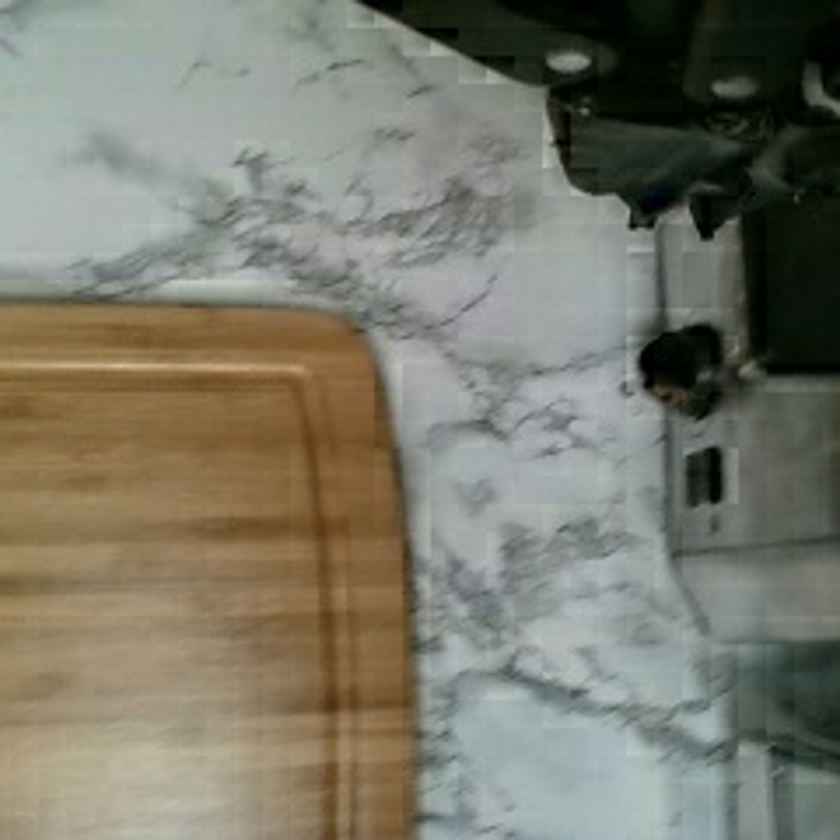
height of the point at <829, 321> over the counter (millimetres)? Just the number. 158
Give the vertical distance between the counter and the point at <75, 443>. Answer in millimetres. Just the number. 19
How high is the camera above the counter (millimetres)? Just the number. 354
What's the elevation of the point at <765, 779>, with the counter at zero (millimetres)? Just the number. 54
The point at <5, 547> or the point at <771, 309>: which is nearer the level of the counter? point at <5, 547>
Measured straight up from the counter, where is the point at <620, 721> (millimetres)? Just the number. 0
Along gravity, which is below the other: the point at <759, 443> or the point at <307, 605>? point at <307, 605>
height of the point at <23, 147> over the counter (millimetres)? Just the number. 0
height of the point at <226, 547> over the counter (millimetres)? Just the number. 19
